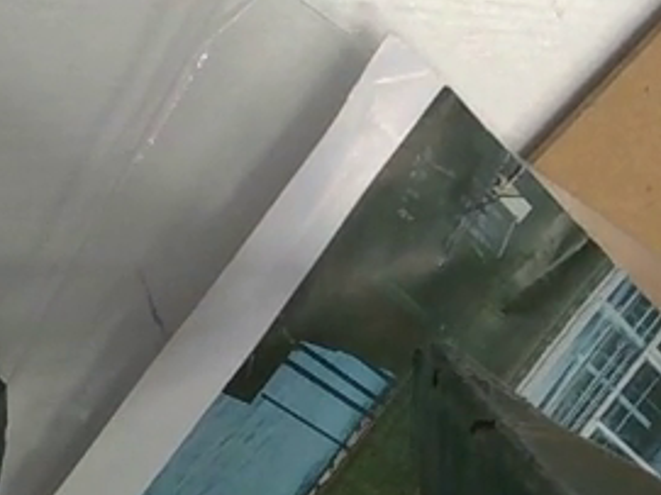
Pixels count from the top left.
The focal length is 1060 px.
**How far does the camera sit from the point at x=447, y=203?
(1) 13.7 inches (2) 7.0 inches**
(2) 7.0 inches

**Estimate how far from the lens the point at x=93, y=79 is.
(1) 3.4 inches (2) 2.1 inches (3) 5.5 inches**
(3) 5.5 inches

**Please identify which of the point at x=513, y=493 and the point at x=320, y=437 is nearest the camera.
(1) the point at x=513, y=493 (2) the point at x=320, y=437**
(1) the point at x=513, y=493

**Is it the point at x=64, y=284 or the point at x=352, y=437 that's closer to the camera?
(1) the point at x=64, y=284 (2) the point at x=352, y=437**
(1) the point at x=64, y=284

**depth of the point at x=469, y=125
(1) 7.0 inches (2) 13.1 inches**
(1) 7.0 inches

